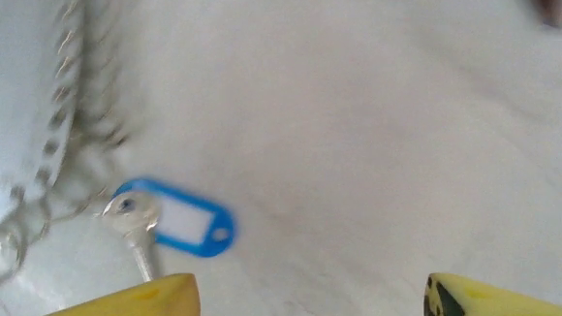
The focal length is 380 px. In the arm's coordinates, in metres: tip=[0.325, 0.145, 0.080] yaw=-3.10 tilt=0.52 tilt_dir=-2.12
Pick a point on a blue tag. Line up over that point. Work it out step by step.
Blue tag: pixel (197, 226)
Going straight down, the gripper lands at: (260, 230)
Gap right in the picture ≈ -0.026 m
Gap up in the picture ≈ 0.003 m
Picture right, in the arm's axes = (cos(yaw), sin(yaw)) = (cos(-3.10), sin(-3.10)) = (-0.999, -0.042)
Picture up, in the arm's axes = (-sin(yaw), cos(yaw)) = (0.042, -0.999)
Move = gap right × picture right + gap up × picture up = -0.026 × (-0.999, -0.042) + 0.003 × (0.042, -0.999) = (0.026, -0.002) m
Goal = tip + move = (0.325, 0.145) + (0.026, -0.002) = (0.351, 0.143) m
Distance to move = √(0.026² + (-0.002)²) = 0.026 m
Lined up before the move (within 0.02 m)? 0.026 ≥ 0.02, so no
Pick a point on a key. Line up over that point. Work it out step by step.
Key: pixel (134, 212)
Going straight down, the gripper lands at: (260, 230)
Gap right in the picture ≈ -0.049 m
Gap up in the picture ≈ 0.010 m
Picture right, in the arm's axes = (cos(yaw), sin(yaw)) = (cos(-3.10), sin(-3.10)) = (-0.999, -0.042)
Picture up, in the arm's axes = (-sin(yaw), cos(yaw)) = (0.042, -0.999)
Move = gap right × picture right + gap up × picture up = -0.049 × (-0.999, -0.042) + 0.010 × (0.042, -0.999) = (0.049, -0.008) m
Goal = tip + move = (0.325, 0.145) + (0.049, -0.008) = (0.374, 0.137) m
Distance to move = √(0.049² + (-0.008)²) = 0.050 m
Lined up before the move (within 0.02 m)? 0.050 ≥ 0.02, so no
